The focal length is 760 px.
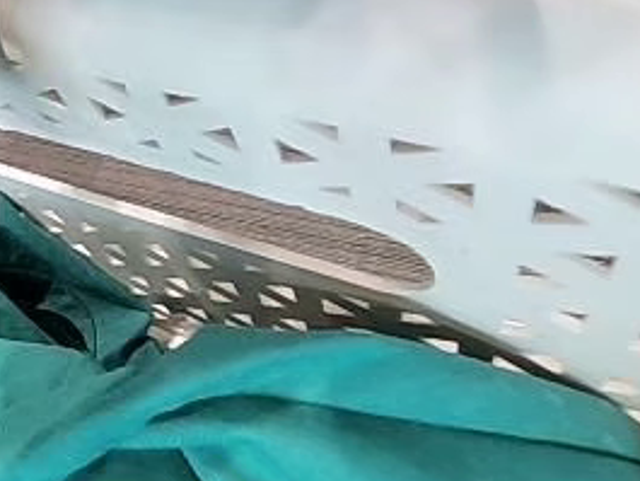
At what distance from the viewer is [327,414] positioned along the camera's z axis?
142 mm

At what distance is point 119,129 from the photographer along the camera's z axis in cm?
14.5

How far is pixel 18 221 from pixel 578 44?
0.477ft

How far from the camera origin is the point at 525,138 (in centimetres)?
11.8

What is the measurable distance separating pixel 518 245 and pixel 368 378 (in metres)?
0.03

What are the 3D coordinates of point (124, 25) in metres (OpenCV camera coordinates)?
(-0.032, -0.036, 0.123)

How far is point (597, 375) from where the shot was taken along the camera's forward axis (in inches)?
5.80

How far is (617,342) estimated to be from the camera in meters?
0.14

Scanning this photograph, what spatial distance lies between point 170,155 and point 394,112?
4.6 cm

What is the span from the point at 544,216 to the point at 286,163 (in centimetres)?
4.1

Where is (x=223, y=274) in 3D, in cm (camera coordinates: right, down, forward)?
(-2.3, 0.8, 18.7)

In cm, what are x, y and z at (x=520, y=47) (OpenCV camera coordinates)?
(2.4, -2.5, 11.0)

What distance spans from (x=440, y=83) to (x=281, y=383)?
0.187 ft

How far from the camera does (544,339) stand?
0.476 feet

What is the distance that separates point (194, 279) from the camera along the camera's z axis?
0.649ft

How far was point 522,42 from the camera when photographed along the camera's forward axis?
110 mm

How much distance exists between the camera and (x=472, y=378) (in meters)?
0.14
